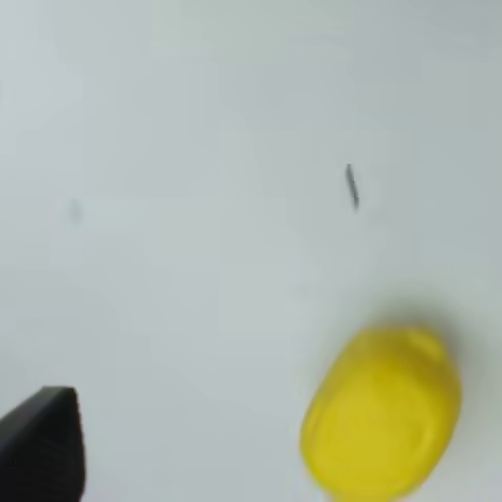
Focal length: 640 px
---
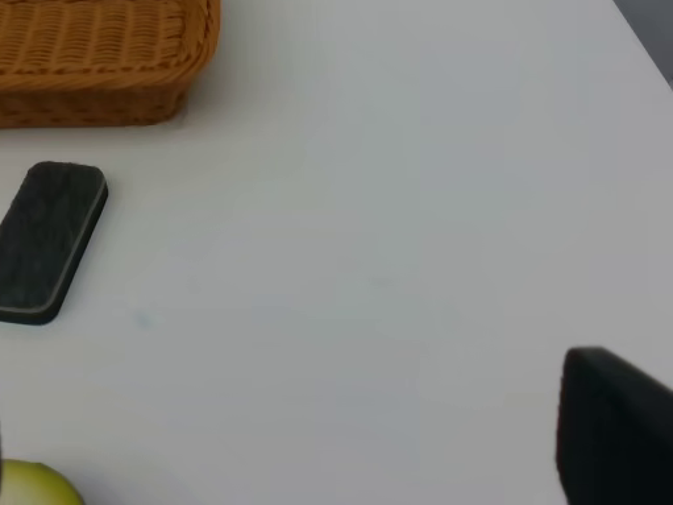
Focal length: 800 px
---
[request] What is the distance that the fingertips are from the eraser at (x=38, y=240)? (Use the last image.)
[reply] 37.4 centimeters
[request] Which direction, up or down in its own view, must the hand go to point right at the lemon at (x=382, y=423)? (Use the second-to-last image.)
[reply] down
